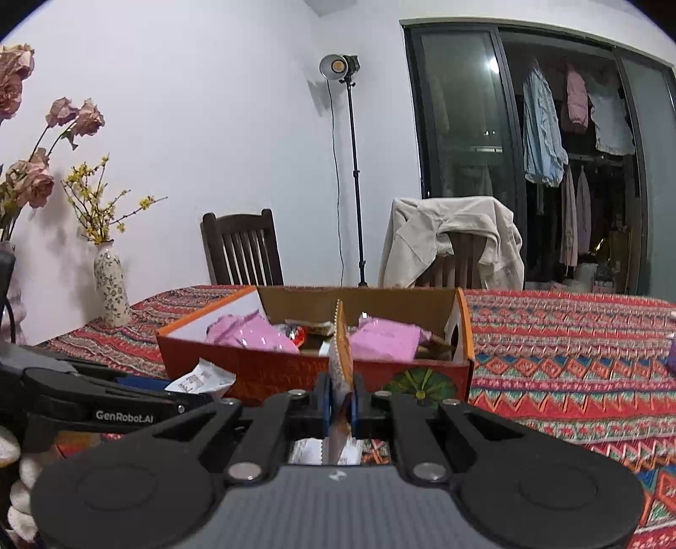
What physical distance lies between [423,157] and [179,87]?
1.49 m

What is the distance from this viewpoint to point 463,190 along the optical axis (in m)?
1.85

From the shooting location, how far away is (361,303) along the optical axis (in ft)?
1.51

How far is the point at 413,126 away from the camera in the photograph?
169.9cm

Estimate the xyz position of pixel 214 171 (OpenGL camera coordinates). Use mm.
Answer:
(-446, 482, -997)

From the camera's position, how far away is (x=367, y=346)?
269 millimetres

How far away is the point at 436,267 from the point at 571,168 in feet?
7.87

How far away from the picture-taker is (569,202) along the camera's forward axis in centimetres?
224.9

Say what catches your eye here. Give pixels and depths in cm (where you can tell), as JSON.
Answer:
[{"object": "beige jacket", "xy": [444, 238], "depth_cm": 113.7}, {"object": "packet", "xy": [341, 364]}, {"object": "flowered vase", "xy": [110, 292], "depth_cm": 54.6}, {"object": "box", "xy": [269, 372], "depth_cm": 26.6}]

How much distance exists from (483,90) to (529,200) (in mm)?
1373

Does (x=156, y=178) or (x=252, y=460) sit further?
(x=156, y=178)

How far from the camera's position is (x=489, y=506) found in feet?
0.14

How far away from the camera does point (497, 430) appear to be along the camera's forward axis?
70 mm

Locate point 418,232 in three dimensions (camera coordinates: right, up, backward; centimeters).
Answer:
(30.6, 28.2, -116.2)

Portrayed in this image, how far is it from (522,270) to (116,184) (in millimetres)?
1370

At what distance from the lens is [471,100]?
1.61m

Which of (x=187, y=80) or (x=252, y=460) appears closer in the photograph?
(x=252, y=460)

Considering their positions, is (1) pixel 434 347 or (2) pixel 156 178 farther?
(2) pixel 156 178
